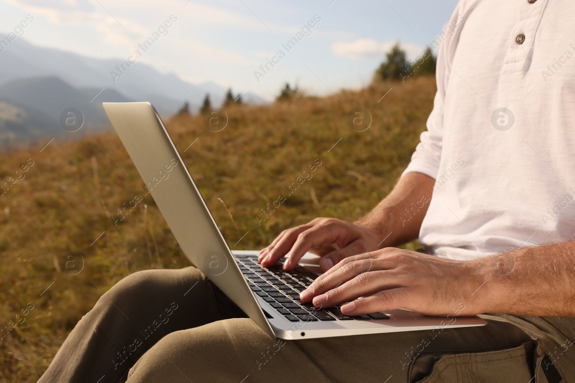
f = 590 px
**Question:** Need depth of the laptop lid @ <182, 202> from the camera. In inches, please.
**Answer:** Its depth is about 18.9in.

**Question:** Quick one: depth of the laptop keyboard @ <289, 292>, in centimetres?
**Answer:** 55.7cm.

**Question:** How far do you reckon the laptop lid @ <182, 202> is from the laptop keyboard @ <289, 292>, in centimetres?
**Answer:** approx 14.5cm

